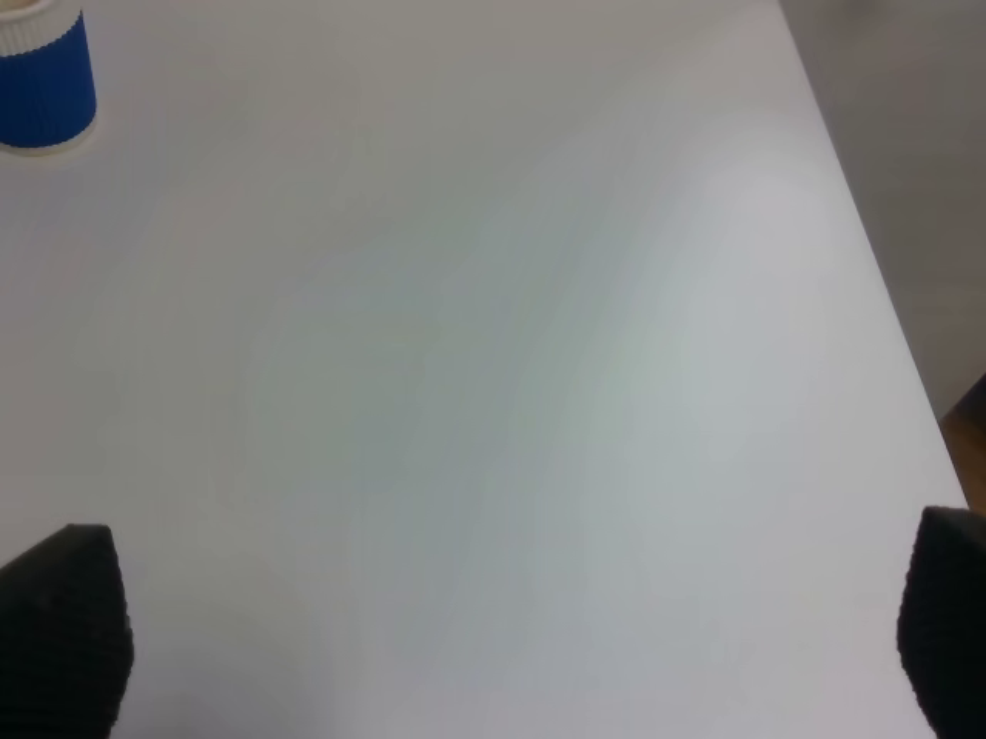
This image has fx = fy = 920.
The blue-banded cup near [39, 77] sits 38 cm from the camera.
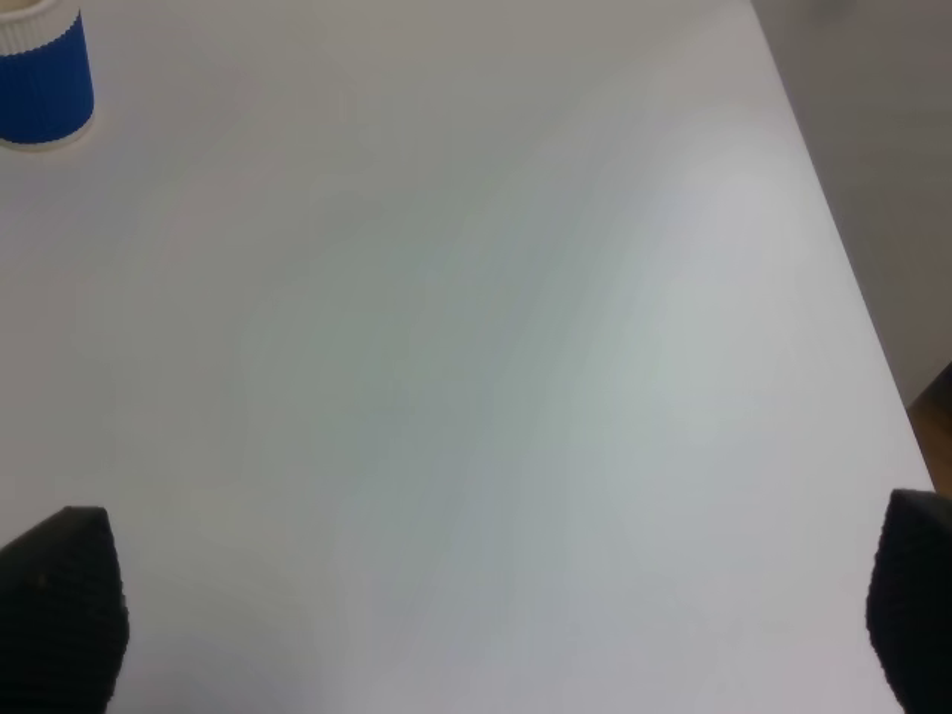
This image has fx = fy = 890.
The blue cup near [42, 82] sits 38 cm from the camera.
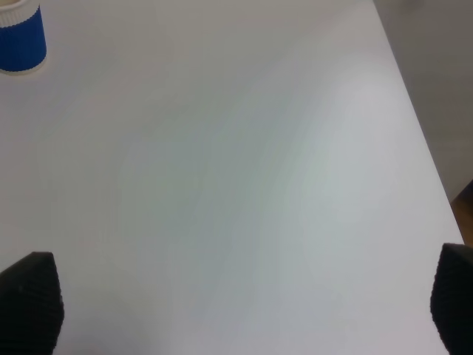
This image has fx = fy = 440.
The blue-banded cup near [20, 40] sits 38 cm from the camera.
